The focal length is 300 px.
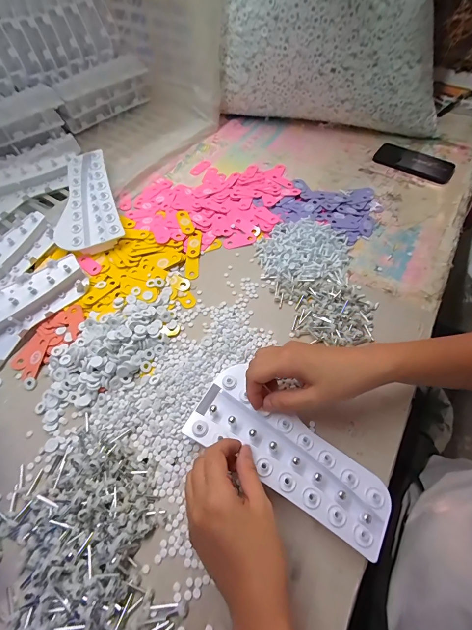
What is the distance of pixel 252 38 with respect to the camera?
0.611 m

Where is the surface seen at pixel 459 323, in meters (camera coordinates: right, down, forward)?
(0.608, 0.023, 0.809)

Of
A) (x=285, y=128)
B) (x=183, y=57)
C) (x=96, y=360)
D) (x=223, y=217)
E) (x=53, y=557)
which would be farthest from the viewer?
(x=285, y=128)

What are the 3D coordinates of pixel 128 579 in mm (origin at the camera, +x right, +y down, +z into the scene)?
(-108, 264, 298)

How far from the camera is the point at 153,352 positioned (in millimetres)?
432

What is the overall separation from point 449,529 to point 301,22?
81.7cm

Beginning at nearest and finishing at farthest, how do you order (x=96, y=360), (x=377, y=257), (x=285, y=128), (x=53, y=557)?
(x=53, y=557) < (x=96, y=360) < (x=377, y=257) < (x=285, y=128)

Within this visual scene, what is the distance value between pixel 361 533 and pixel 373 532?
0.013m

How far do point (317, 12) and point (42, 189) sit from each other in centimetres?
62.1

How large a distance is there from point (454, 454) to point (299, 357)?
1051 millimetres

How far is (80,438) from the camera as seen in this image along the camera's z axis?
1.228 feet

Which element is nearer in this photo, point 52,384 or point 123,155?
point 52,384

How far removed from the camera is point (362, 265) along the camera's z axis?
0.522 metres

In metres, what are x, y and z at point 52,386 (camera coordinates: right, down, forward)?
(-0.252, 0.097, 0.409)

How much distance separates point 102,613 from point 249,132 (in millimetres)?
901

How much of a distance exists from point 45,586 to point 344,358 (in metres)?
0.369

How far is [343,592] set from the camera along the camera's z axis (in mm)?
293

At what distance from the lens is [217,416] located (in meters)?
0.380

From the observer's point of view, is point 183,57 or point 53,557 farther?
point 183,57

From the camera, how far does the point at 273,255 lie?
0.523 metres

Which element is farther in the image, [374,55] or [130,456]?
[374,55]

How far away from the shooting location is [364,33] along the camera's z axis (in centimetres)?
57.1

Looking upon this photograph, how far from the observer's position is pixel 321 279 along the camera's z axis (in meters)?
0.501
